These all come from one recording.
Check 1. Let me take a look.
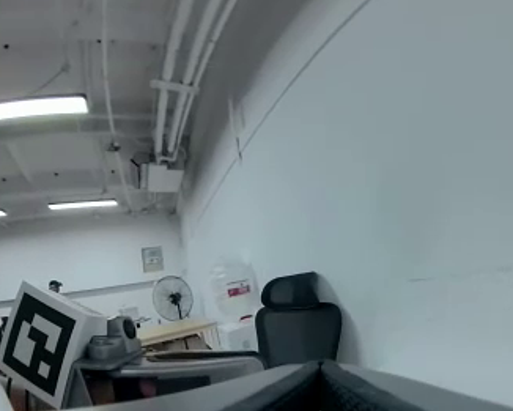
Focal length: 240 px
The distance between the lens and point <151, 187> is 3693 mm.
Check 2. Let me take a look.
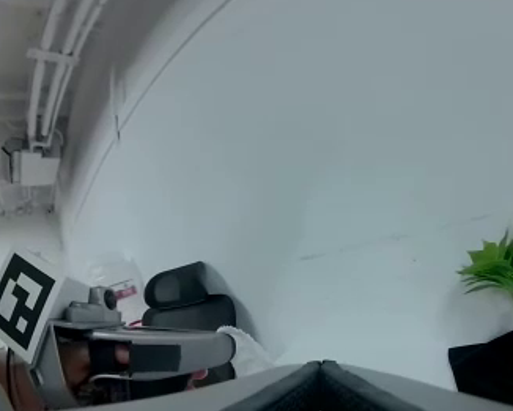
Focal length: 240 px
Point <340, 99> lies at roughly 582 mm from the camera.
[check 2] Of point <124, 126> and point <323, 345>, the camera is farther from point <124, 126>.
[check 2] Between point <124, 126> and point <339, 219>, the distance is 1531 mm.
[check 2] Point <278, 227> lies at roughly 723 mm from the camera.
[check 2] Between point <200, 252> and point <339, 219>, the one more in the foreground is point <339, 219>.
